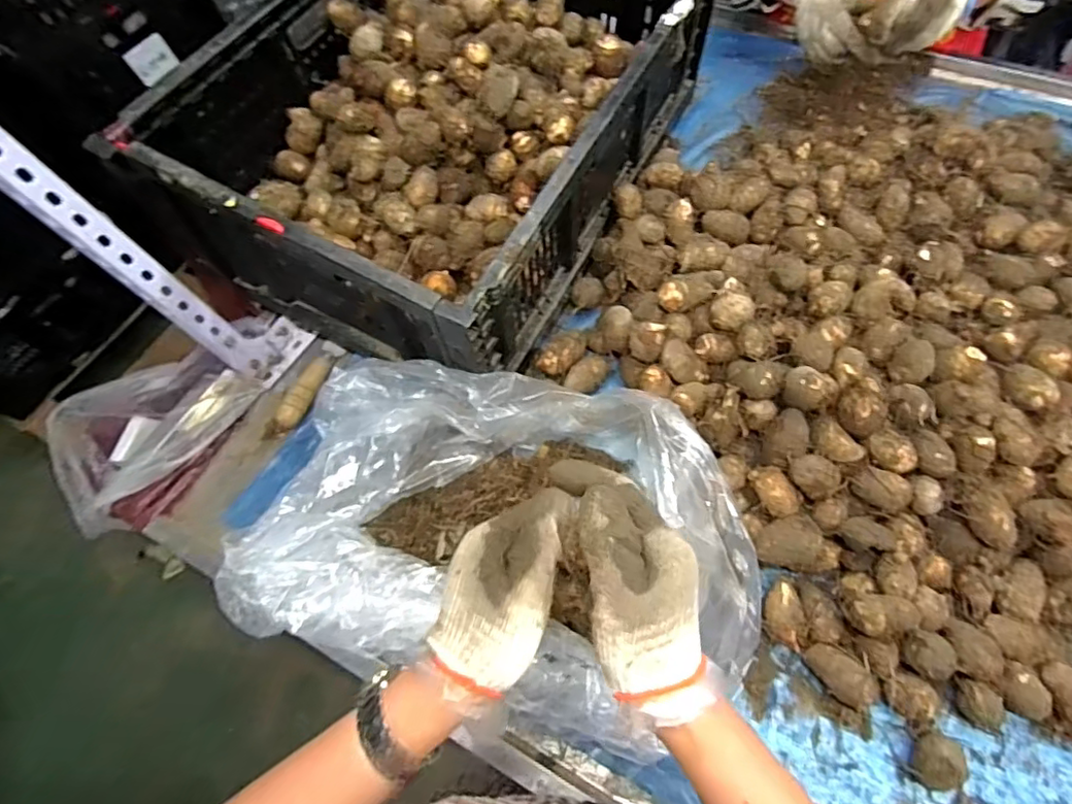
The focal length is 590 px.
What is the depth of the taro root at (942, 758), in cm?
49.1
